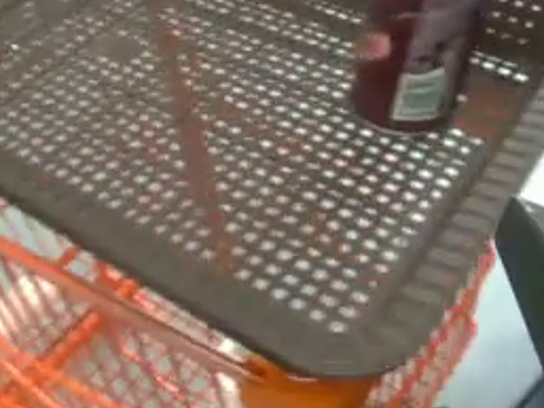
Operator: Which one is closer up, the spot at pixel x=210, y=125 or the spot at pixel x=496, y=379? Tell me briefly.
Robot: The spot at pixel x=210, y=125, it seems.
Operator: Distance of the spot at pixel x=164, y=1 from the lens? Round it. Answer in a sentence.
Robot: Its depth is about 0.54 m.
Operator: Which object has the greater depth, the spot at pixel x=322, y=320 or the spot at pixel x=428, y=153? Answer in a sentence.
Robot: The farther one is the spot at pixel x=428, y=153.
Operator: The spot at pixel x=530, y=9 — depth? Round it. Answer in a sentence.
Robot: It's roughly 0.48 m from the lens.
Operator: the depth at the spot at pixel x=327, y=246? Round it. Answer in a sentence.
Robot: It's about 0.37 m away.
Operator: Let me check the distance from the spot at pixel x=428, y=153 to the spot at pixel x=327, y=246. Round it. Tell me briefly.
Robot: Around 0.10 m, point to point.
